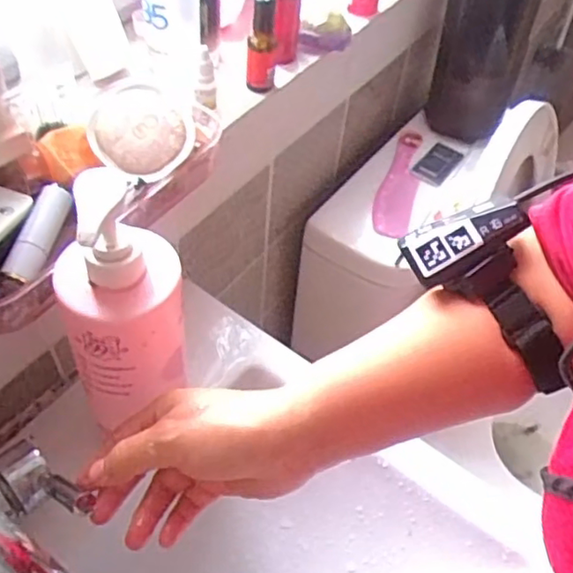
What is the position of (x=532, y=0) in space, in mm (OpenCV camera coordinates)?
(292, -340, 746)

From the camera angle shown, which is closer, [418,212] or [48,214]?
[48,214]

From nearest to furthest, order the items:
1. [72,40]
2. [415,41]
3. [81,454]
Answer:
[81,454] < [72,40] < [415,41]

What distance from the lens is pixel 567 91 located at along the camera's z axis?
5.217 ft

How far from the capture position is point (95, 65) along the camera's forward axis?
63.3 centimetres

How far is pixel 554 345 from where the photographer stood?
353 mm

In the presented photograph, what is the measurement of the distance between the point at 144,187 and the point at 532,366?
0.970ft

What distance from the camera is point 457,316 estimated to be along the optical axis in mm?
361

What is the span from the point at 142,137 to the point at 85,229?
0.572ft

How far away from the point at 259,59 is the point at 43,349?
1.066 feet

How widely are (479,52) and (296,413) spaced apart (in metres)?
0.67

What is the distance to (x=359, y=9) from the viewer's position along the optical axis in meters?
0.70

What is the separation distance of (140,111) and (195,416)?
25.8cm

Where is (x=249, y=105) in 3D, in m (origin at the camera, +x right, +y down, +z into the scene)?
(-0.036, -0.178, 0.614)

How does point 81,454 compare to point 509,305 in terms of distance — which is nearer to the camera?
point 509,305

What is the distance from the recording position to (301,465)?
353mm

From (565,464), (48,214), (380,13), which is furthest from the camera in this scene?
(380,13)

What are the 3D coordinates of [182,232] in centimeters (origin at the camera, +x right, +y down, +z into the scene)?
(-10.1, -5.3, 60.6)

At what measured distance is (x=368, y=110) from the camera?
0.83 m

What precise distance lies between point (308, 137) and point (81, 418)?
392 millimetres

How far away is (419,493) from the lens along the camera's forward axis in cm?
53.0

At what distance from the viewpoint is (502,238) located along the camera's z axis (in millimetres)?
352

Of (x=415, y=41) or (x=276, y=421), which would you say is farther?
(x=415, y=41)
